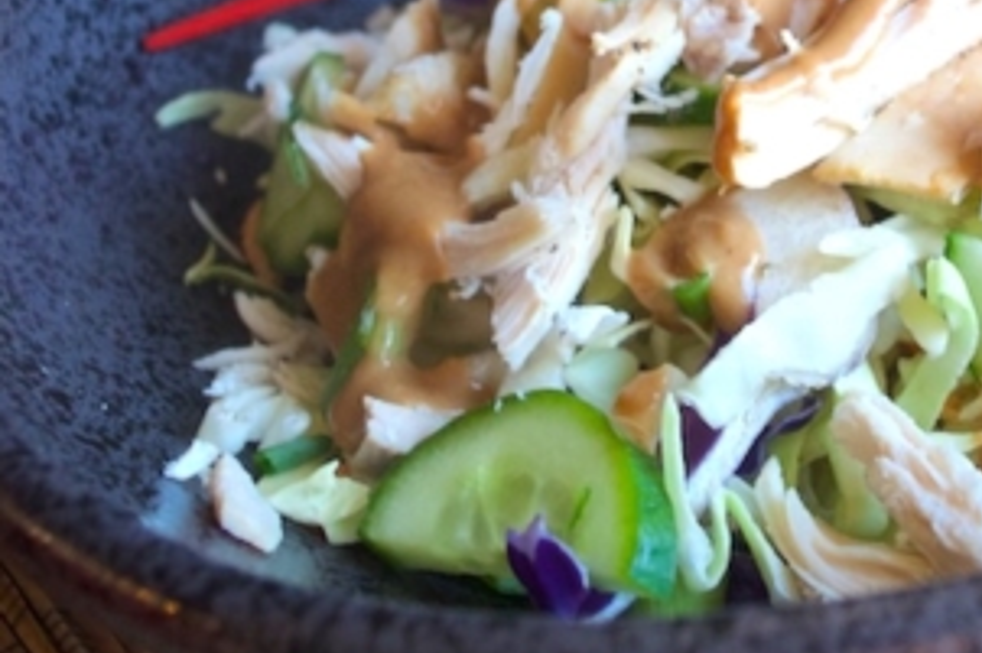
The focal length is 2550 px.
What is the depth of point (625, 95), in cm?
32.0
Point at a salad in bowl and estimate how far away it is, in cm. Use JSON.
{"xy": [824, 248], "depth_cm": 30.9}
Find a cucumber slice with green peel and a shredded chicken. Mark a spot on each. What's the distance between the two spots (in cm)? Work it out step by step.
Cucumber slice with green peel: pixel (525, 488), depth ≈ 29.4 cm
Shredded chicken: pixel (564, 193), depth ≈ 31.5 cm
Difference across the image ≈ 3.3 cm
Depth difference = 31.5 - 29.4 = 2.1 cm
Distance = sqrt(difference across the image^2 + depth difference^2) = sqrt(3.3^2 + 2.1^2) = 3.9 cm
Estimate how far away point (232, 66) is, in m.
0.373
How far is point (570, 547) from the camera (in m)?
0.288
